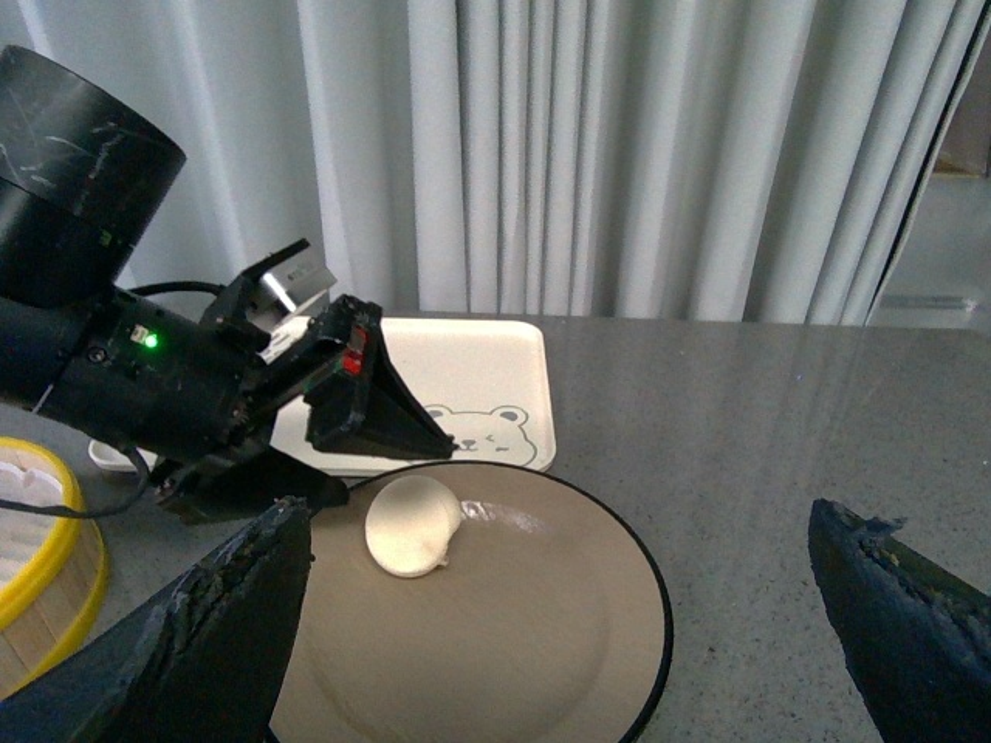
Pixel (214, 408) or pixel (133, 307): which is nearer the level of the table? pixel (214, 408)
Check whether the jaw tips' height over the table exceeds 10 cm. Yes
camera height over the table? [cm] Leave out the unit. 30.0
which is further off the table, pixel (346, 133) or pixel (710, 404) pixel (346, 133)
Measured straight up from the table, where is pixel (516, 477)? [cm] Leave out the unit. 4.1
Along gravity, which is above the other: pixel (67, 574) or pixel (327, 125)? pixel (327, 125)
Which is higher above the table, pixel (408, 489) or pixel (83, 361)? pixel (83, 361)
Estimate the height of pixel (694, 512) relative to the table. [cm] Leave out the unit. 0.0
